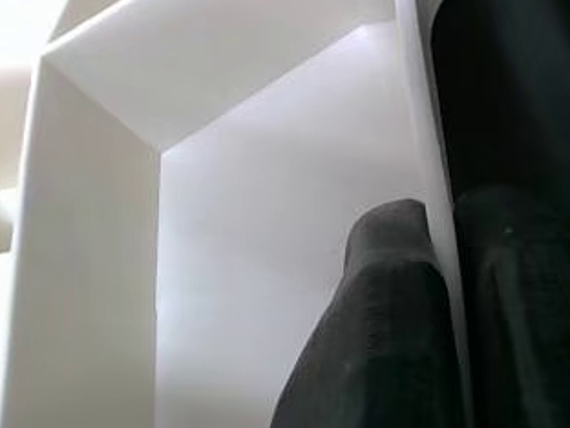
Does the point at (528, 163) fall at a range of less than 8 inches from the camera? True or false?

true

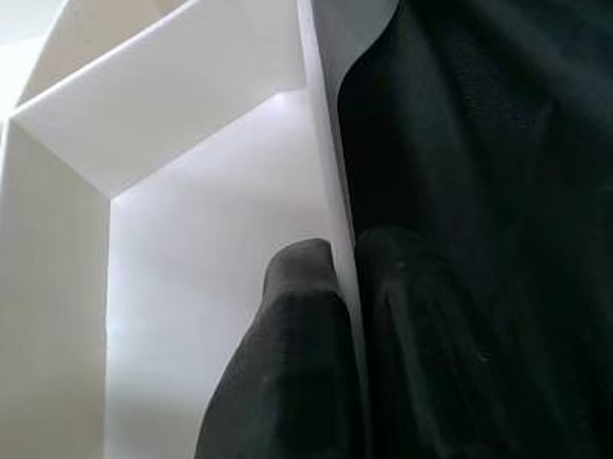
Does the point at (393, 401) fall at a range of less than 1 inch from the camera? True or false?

false

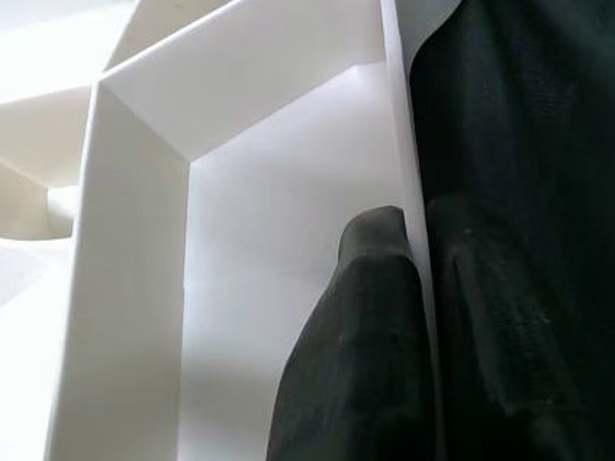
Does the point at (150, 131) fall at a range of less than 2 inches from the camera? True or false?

false

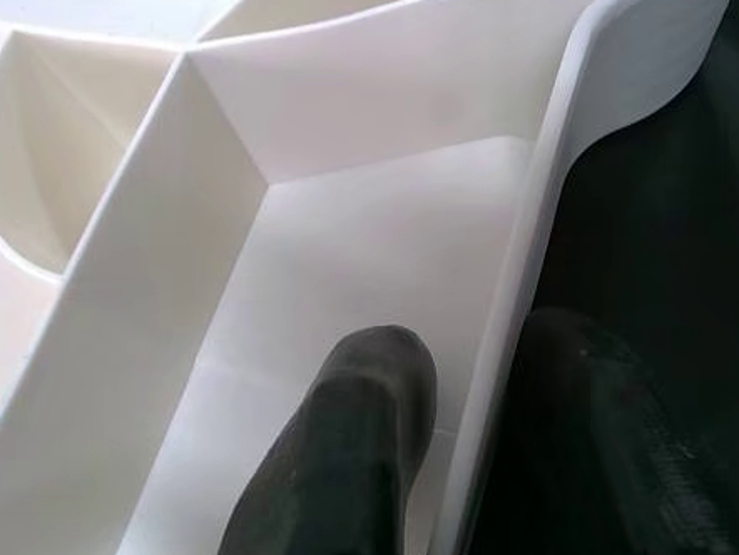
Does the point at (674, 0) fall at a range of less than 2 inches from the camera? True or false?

false

